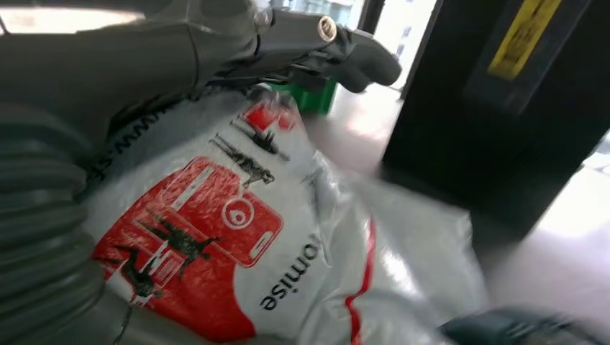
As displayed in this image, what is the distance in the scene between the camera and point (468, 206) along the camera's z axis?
1.054ft

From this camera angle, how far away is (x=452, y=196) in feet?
1.081
